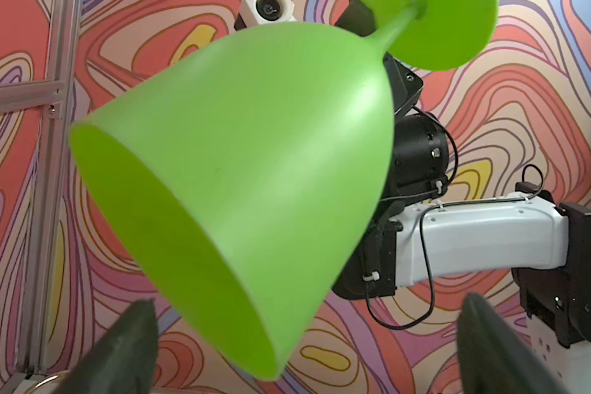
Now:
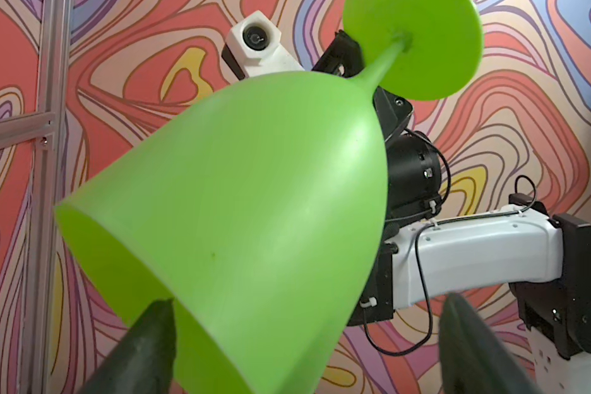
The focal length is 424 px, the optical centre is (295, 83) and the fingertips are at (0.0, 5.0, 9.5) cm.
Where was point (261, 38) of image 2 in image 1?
[274, 9]
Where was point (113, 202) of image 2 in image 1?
[127, 120]
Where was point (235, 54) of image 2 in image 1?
[247, 22]
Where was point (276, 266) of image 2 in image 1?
[280, 194]
